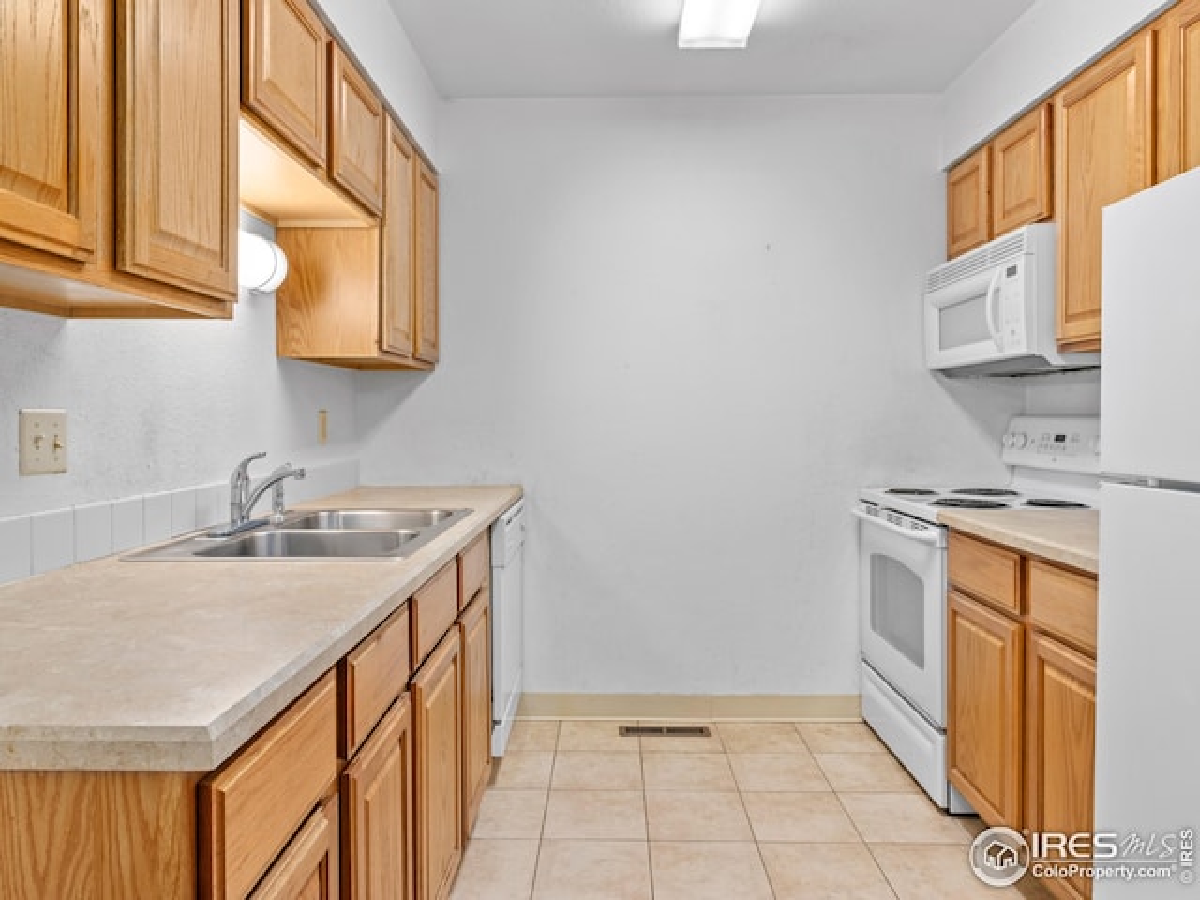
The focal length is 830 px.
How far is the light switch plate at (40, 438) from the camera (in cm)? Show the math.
Opposite edges: (42, 408), (42, 475)
Actual size ≈ 11.7 cm
Size in the image = 475 - 408 = 67 px
Depth = focal length · actual size / size in the image = 830 · 11.7 / 67 = 144.9 cm
